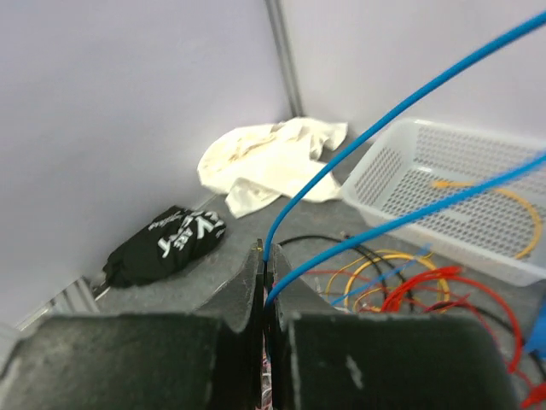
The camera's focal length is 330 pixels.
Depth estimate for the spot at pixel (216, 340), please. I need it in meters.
About 0.036 m
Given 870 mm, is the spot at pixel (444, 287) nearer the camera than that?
Yes
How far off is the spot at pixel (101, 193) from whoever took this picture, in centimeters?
About 71.8 cm
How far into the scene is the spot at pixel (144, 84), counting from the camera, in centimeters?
About 68.2 cm
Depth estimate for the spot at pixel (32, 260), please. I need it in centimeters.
About 68.1 cm
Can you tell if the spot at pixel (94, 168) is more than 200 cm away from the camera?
No
